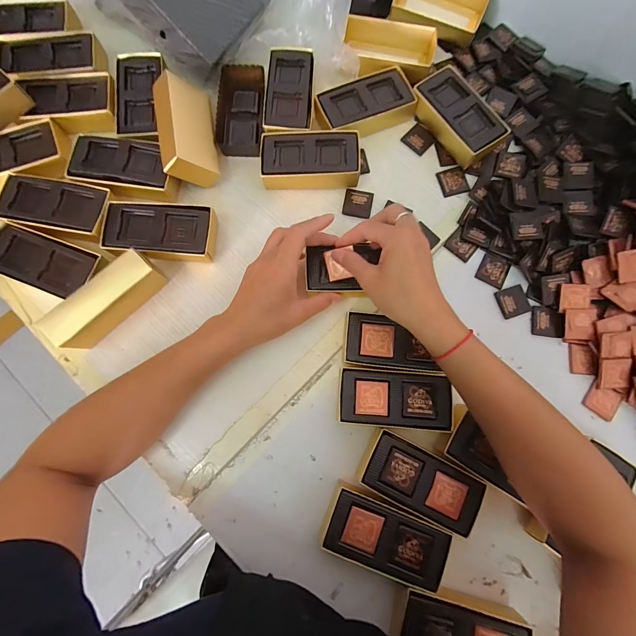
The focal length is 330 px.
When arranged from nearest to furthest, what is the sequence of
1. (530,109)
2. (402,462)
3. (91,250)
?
(402,462), (91,250), (530,109)

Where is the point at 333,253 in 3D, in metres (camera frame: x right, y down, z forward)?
(0.016, -0.067, 0.340)

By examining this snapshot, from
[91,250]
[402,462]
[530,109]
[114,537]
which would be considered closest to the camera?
[402,462]

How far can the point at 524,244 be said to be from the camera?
386mm

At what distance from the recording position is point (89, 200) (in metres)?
0.363

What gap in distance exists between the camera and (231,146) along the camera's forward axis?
0.413 meters

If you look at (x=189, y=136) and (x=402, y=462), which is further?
(x=189, y=136)

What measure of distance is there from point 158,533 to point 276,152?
3.827 feet

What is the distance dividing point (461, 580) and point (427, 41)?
64.0 cm

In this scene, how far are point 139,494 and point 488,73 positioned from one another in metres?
1.357

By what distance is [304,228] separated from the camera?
0.305m

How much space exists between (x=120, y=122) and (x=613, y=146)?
1.958ft

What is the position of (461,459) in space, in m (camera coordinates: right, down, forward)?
(0.139, 0.137, 0.318)

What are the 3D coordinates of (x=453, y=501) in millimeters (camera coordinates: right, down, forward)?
(129, 174, 313)

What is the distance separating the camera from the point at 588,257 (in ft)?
1.239

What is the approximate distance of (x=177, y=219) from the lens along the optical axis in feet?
1.195

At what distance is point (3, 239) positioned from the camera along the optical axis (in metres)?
0.353

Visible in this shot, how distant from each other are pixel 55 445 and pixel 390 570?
12.66 inches

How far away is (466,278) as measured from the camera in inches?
15.38

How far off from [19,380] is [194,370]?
4.663 ft

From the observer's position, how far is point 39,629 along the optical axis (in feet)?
0.641

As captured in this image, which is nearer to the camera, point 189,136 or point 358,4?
point 189,136

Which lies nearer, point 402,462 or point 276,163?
point 402,462
